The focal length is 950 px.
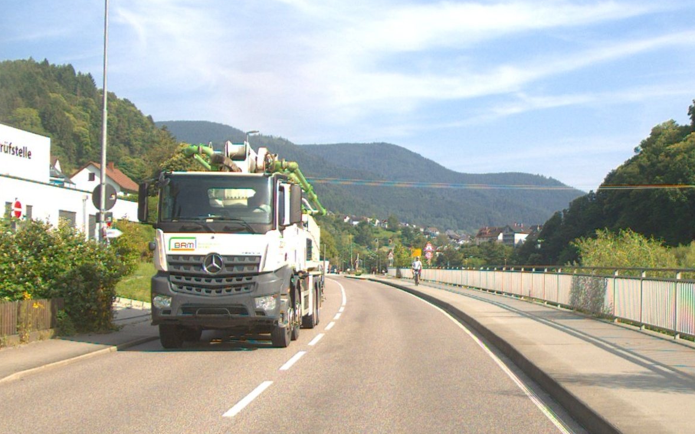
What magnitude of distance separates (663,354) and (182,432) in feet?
25.7

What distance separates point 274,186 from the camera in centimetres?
1950

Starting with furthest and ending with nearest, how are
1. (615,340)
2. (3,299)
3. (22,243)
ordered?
(22,243), (3,299), (615,340)

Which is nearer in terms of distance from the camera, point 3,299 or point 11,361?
point 11,361

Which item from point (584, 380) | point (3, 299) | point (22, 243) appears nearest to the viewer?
point (584, 380)

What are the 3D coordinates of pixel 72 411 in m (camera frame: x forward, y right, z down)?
(10.37, -2.92, 1.98)

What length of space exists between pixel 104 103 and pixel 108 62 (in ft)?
2.94

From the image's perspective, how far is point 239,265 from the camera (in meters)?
17.7

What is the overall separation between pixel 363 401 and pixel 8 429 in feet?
12.2

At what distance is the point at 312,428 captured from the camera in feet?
29.9

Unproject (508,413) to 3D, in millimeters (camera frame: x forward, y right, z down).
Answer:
(9734, 1674, 1949)

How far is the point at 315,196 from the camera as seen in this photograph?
966 inches

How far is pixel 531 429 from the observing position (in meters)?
8.79

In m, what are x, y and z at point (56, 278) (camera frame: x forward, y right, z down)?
(20.01, -5.92, 1.22)

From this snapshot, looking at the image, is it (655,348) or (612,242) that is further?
(612,242)

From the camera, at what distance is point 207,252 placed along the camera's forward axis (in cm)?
1766

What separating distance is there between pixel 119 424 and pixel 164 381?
141 inches

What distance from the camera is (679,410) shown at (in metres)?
8.58

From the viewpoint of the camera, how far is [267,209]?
18902mm

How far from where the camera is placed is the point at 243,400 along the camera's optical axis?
11009 millimetres

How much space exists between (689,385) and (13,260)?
14.9 meters

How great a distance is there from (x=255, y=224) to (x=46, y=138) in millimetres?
34690
